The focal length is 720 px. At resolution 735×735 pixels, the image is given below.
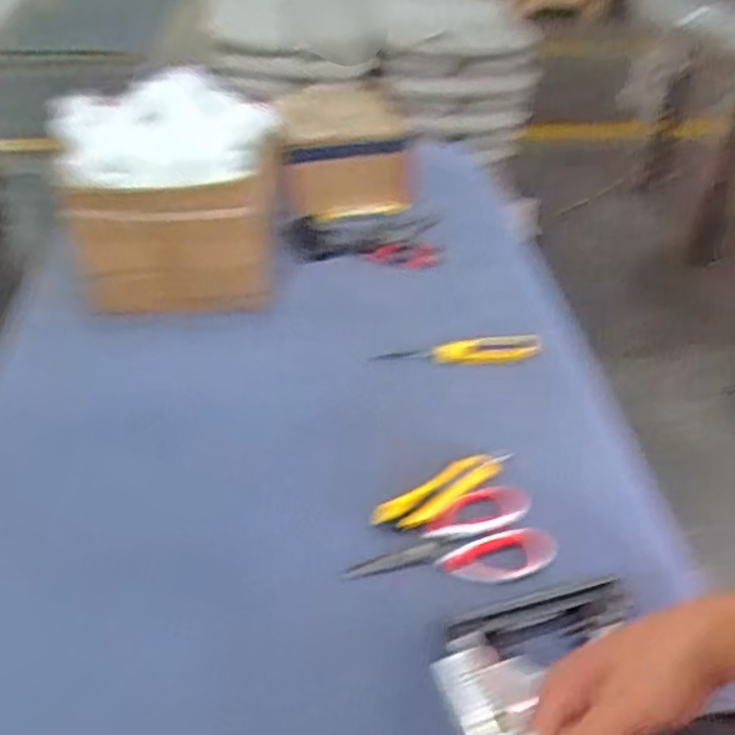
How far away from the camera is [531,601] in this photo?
2.137ft

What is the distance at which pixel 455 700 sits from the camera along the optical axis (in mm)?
562

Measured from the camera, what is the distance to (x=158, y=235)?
90.1cm

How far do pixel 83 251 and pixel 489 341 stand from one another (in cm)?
54.0

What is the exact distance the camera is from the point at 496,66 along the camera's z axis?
2072mm

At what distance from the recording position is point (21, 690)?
78.4cm

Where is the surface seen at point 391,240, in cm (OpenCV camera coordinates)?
(4.0, -20.6, 116.7)

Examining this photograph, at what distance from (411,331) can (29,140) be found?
81.00 inches

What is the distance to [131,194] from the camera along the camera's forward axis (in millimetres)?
849

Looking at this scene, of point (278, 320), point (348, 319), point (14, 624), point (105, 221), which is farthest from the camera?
point (348, 319)

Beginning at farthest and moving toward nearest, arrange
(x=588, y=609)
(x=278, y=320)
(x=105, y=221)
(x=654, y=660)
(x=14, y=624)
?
1. (x=278, y=320)
2. (x=105, y=221)
3. (x=14, y=624)
4. (x=588, y=609)
5. (x=654, y=660)

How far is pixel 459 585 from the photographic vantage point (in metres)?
0.69

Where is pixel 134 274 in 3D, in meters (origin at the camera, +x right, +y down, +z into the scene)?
(-0.313, -0.125, 0.964)

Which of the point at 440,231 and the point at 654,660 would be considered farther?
the point at 440,231

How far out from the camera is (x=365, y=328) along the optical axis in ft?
3.84

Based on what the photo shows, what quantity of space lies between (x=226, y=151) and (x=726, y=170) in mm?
2193

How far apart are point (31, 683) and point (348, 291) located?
2.175 ft

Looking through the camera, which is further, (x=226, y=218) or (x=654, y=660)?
(x=226, y=218)

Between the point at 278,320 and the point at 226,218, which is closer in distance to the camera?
the point at 226,218

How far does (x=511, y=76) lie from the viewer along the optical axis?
213.6 cm

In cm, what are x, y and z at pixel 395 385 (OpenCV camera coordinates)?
(3.8, 2.4, 95.8)

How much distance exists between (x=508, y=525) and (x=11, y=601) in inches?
21.85

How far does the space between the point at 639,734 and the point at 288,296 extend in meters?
0.77
